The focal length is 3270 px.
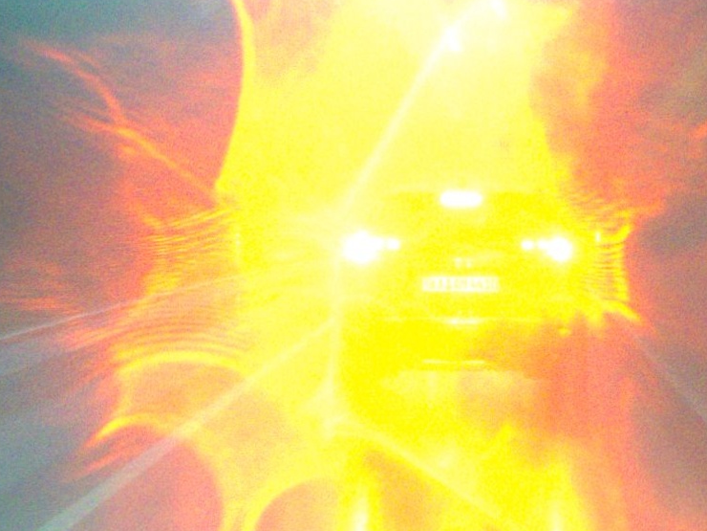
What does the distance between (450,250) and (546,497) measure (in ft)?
5.62

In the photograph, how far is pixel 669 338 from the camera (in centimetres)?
2123

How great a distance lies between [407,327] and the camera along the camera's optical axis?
21326 millimetres

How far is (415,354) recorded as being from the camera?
21295 mm

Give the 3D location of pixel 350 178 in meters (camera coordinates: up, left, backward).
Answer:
(0.56, 0.02, -21.21)

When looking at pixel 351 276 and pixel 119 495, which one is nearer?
pixel 119 495

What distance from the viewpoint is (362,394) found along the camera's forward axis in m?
21.3

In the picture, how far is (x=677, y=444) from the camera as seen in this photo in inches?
831

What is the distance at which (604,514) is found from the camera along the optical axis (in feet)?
69.4

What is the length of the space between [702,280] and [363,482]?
101 inches

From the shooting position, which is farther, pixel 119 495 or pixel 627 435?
pixel 627 435

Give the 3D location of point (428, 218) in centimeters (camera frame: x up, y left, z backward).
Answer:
(30, -49, -2127)

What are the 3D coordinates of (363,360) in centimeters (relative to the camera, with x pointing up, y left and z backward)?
(-61, -6, -2129)

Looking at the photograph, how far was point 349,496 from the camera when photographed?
21.2 m

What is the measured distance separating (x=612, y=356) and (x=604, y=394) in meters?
0.27

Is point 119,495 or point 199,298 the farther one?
point 199,298

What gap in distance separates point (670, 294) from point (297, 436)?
2.59 metres

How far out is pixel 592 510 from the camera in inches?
838

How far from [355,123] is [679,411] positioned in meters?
2.81

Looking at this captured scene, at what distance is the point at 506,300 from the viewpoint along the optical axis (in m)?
21.2

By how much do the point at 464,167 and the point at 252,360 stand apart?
1.85m
